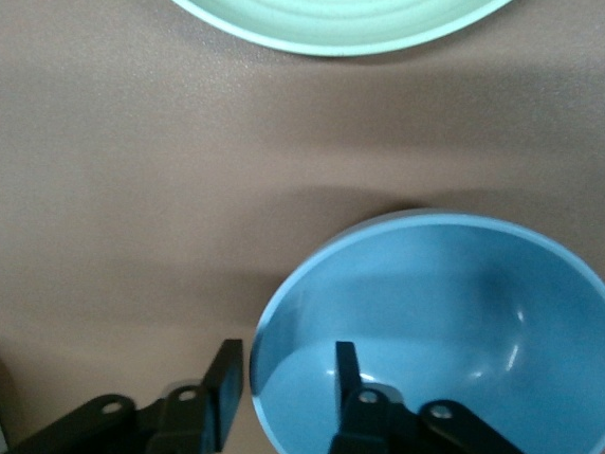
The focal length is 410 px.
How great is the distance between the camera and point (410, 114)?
17.0 centimetres

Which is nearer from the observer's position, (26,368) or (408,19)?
(408,19)

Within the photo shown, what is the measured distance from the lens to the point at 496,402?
0.607 ft

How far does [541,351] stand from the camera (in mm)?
173

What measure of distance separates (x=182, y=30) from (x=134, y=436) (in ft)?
0.49

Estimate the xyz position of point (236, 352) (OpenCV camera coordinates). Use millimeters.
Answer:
(-24, 47, 153)

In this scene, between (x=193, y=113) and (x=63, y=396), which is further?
(x=63, y=396)

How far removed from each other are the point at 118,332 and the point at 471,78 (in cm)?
21.2

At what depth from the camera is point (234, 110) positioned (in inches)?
6.96

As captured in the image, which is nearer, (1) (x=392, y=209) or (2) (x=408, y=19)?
(2) (x=408, y=19)

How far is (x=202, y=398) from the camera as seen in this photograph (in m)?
0.12

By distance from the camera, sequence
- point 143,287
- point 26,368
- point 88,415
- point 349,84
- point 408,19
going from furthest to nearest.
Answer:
point 26,368, point 143,287, point 349,84, point 408,19, point 88,415

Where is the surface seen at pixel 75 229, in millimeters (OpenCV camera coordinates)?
(-112, 1, 204)

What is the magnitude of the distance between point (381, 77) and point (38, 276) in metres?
0.20

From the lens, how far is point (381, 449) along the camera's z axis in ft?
0.29

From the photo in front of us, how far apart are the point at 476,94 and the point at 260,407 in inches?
5.92

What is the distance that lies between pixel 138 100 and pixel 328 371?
0.15 m

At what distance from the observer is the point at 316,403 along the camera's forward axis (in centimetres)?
18.6

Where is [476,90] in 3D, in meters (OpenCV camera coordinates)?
(0.071, -0.056, 0.164)

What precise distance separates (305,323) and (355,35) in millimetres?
123

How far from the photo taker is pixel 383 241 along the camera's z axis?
18.1 cm

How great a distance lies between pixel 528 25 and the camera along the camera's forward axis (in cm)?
15.4

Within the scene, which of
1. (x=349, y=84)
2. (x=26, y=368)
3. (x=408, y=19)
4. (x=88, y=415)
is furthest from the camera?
(x=26, y=368)
